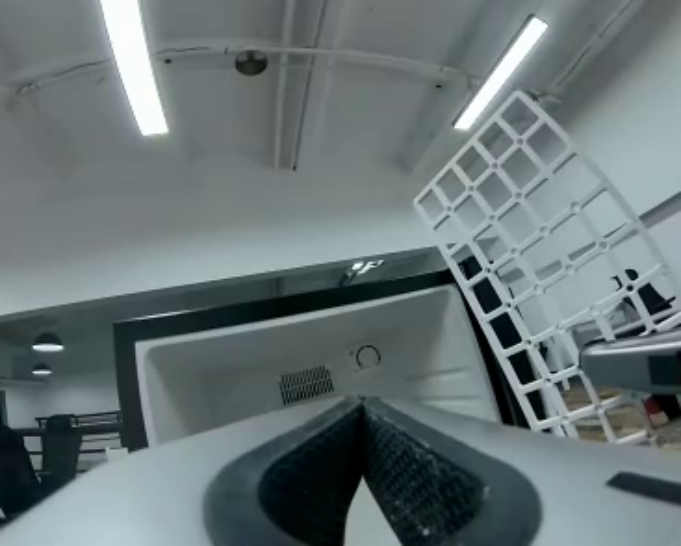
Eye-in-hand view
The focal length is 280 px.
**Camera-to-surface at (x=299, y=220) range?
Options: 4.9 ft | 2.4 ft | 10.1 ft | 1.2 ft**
10.1 ft

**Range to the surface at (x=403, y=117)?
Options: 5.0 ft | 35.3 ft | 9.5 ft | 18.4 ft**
9.5 ft

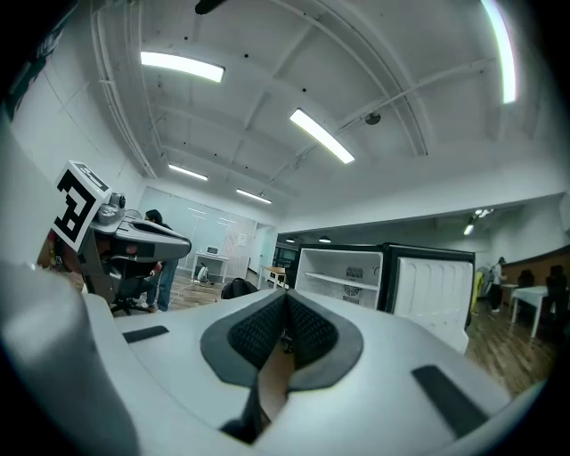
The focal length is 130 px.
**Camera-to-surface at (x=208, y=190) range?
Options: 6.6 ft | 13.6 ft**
13.6 ft

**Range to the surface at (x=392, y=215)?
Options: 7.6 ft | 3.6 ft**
7.6 ft

